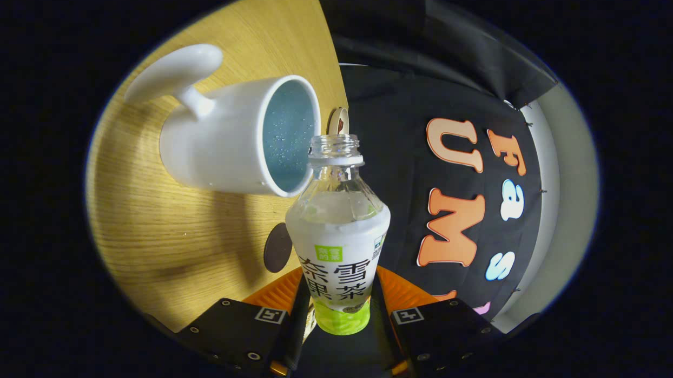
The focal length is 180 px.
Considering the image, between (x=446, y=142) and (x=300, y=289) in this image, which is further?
(x=446, y=142)

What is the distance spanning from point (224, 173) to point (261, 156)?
2.4 centimetres

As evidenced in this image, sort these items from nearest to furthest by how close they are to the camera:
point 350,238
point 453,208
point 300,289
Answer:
point 350,238 → point 300,289 → point 453,208

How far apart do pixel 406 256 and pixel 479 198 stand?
43.2cm

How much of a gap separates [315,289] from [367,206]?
3.11 inches

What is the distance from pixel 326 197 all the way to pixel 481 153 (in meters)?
0.908

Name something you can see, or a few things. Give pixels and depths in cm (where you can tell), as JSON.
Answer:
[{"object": "white mug", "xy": [234, 138], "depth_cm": 6.0}, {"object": "black cloth booth wall", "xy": [423, 100], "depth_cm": 71.8}, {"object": "dark round coaster", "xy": [276, 247]}, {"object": "wooden table", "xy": [164, 230]}, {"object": "clear plastic bottle", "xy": [337, 230]}]

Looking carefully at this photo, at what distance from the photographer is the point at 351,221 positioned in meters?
0.081

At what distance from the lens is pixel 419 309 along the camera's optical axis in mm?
64

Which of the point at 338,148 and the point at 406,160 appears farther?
the point at 406,160

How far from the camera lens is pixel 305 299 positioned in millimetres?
98

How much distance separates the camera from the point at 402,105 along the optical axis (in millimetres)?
727

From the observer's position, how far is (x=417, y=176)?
2.124ft

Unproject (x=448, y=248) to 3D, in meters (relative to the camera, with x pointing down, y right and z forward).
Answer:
(0.268, 0.440, 0.560)

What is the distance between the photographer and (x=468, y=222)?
1.869ft

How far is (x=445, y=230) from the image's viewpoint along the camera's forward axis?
22.77 inches

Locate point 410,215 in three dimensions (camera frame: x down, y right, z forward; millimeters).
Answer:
(114, 276, 617)

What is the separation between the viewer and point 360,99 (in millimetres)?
763
